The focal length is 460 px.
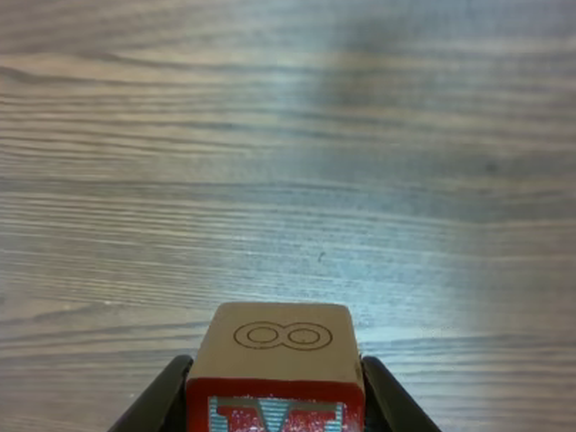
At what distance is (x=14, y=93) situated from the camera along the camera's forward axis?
25.6 centimetres

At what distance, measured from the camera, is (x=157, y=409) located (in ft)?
0.227

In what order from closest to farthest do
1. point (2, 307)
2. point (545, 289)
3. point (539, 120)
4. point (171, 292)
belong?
point (539, 120), point (545, 289), point (171, 292), point (2, 307)

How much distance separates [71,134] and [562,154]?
260 millimetres

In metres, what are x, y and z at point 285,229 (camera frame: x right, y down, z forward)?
(-0.002, 0.008, 0.265)

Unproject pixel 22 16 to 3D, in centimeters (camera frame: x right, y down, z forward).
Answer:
(-14.1, -10.6, 23.8)

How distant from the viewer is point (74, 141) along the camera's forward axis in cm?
26.3

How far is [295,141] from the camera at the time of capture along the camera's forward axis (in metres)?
0.243

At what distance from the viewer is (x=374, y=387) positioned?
3.08 inches

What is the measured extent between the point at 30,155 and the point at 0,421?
256mm

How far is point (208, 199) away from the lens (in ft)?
0.870

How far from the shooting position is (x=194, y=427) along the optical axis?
7.9 centimetres

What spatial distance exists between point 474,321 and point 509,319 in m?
0.019

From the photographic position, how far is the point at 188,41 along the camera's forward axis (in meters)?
0.231

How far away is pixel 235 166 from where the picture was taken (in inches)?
10.00

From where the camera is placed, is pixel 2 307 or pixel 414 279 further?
pixel 2 307

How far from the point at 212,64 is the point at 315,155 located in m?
0.070

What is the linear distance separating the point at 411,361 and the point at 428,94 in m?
0.163

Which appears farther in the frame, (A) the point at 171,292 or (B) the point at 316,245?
(A) the point at 171,292

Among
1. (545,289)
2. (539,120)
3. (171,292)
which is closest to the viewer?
(539,120)

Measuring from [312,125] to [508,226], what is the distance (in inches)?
4.55

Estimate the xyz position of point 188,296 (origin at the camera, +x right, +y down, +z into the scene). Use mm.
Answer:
(-64, 52, 296)

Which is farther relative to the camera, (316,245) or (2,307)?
(2,307)
